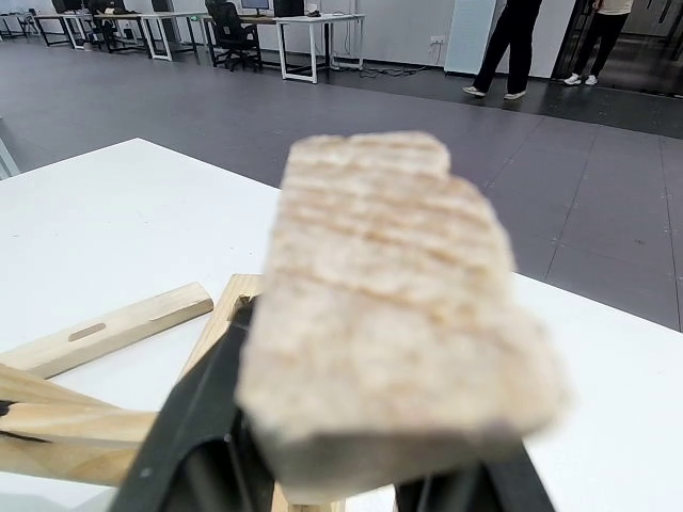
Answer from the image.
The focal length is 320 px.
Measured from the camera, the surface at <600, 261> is 1.267 meters away.
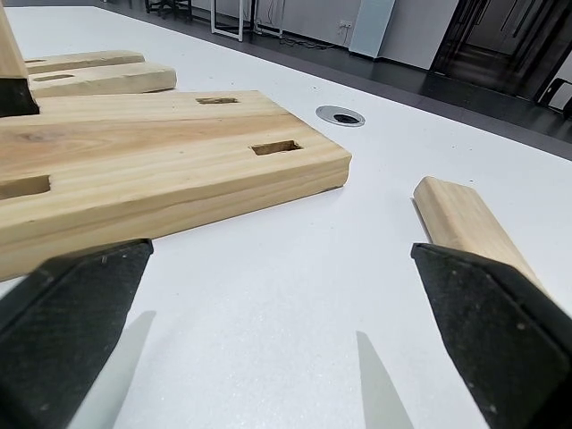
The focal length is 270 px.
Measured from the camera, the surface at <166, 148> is 0.157 meters away.
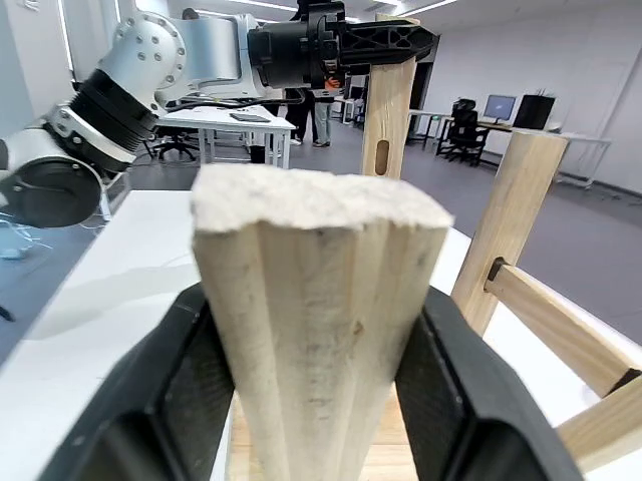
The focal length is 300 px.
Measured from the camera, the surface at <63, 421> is 0.239 meters away.
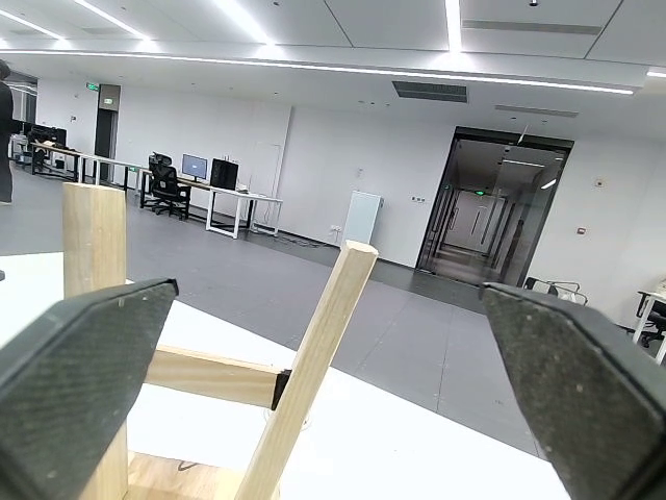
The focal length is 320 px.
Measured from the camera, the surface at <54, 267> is 0.613 meters away.
